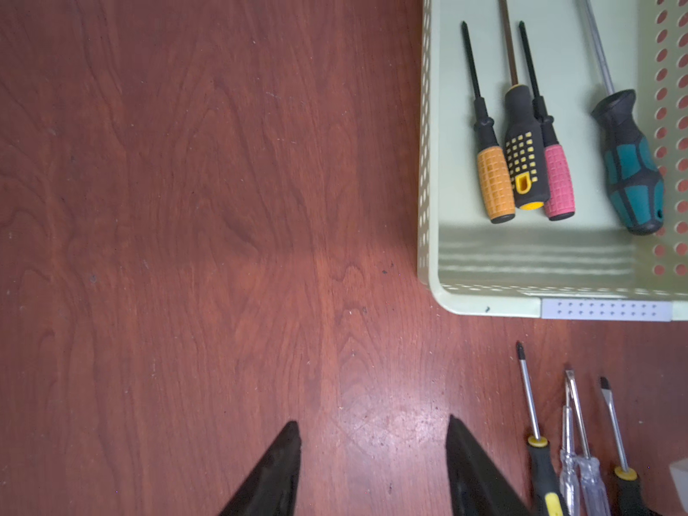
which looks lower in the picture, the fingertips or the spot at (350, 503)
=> The spot at (350, 503).
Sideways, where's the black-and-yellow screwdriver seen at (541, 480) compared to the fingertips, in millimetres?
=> Right by 135 millimetres.
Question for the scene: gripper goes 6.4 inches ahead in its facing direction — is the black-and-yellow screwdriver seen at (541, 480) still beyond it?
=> No.
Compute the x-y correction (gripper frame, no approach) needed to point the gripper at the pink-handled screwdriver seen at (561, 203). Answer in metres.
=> Right by 0.152 metres, up by 0.025 metres.
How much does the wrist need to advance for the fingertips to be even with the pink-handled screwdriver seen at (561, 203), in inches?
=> ~6.5 inches.
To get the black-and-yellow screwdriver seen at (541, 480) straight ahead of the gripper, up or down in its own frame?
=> Down.
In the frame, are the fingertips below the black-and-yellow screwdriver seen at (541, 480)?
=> No.
